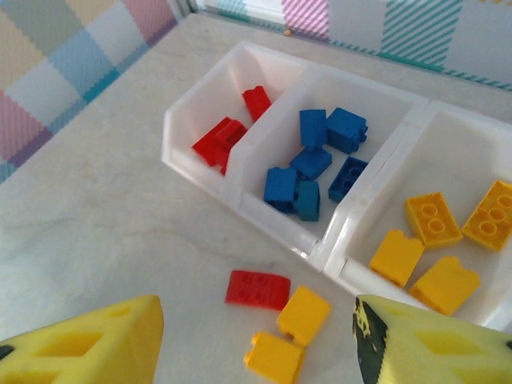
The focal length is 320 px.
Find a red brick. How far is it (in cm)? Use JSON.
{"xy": [257, 289], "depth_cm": 29.8}
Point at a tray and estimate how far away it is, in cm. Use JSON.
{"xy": [178, 120], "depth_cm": 37.7}
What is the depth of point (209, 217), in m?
0.376
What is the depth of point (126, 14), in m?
0.595
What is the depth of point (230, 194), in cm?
33.2
